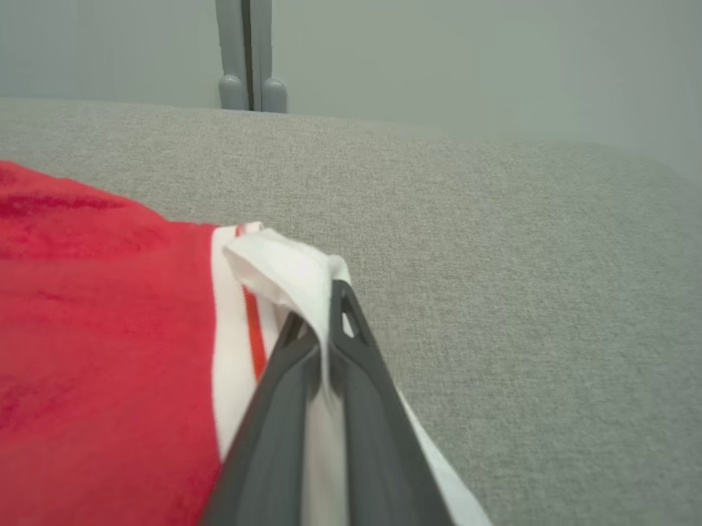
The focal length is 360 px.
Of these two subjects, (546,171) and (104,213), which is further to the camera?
(546,171)

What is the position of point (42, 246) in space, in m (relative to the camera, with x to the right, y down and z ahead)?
(-0.117, -0.006, 0.125)

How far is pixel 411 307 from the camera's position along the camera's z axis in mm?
160

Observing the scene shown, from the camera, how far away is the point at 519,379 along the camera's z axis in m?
0.148

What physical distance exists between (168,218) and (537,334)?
177mm

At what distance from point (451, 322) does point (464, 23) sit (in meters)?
0.537

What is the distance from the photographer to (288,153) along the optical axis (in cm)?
22.7

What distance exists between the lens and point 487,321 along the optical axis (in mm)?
164

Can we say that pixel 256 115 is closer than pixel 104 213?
No

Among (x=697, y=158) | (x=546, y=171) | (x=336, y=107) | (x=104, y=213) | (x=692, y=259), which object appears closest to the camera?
(x=104, y=213)

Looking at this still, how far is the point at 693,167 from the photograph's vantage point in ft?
2.376

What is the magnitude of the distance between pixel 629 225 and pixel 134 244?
275mm

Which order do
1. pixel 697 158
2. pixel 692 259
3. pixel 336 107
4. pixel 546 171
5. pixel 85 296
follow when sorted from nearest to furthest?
pixel 85 296 < pixel 692 259 < pixel 546 171 < pixel 336 107 < pixel 697 158

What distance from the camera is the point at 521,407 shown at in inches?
5.53

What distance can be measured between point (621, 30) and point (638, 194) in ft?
1.453

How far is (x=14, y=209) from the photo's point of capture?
128 mm

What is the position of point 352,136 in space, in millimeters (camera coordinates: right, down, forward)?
(2, -89, 255)

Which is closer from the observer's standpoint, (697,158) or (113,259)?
(113,259)

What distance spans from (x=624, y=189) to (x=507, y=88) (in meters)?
0.411

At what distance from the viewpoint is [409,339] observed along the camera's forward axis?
15.0 cm

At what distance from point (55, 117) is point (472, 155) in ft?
0.945

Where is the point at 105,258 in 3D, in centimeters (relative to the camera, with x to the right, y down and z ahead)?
(-9.2, -0.1, 12.7)

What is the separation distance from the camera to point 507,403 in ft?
0.460
